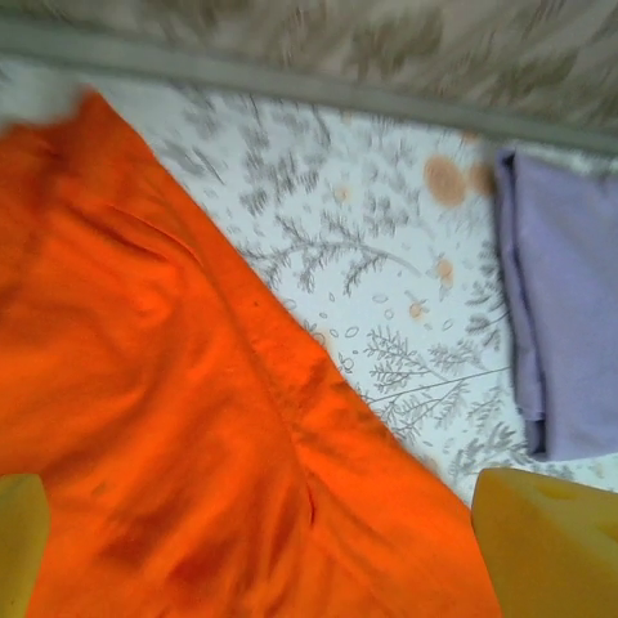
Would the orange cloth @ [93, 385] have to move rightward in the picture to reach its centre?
Yes.
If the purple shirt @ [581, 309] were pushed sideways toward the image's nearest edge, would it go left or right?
Right.
